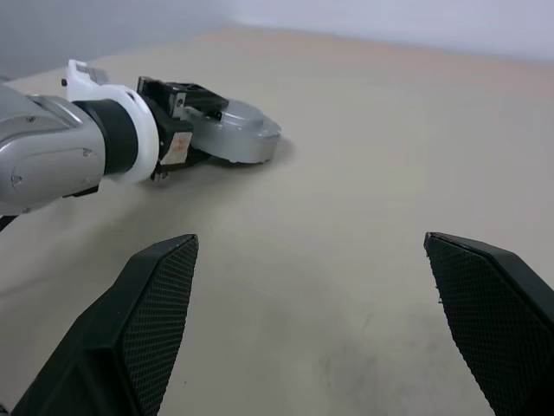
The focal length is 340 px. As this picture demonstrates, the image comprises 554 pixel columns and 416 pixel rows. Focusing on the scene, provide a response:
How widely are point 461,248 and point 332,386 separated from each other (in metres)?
0.110

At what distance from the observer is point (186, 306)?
3.64 inches

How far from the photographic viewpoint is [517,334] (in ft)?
0.213

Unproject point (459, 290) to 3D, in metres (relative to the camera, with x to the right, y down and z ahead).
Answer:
(0.046, 0.020, 0.085)

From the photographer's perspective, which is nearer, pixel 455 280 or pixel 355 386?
pixel 455 280

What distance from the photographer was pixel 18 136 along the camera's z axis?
169mm

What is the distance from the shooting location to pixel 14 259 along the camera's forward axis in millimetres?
237

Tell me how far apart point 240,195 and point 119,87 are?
11.9 centimetres

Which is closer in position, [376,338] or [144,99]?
[376,338]

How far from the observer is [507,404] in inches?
2.65

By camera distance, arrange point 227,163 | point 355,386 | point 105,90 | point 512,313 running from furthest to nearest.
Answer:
1. point 227,163
2. point 105,90
3. point 355,386
4. point 512,313

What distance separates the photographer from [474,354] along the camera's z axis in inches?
3.08

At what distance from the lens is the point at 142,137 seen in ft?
0.755

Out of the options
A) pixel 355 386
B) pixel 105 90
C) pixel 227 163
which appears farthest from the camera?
pixel 227 163

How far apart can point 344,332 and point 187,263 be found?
0.391 feet

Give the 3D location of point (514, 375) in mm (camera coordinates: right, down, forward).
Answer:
(47, 32, 66)

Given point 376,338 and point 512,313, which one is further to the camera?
point 376,338

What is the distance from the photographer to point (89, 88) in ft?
0.782

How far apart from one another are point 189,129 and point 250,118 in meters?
0.059

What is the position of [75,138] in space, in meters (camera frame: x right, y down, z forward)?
(-0.115, -0.041, 0.194)

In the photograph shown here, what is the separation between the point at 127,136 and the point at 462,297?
8.41 inches

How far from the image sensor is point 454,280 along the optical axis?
88mm

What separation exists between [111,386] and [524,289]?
7.8 centimetres
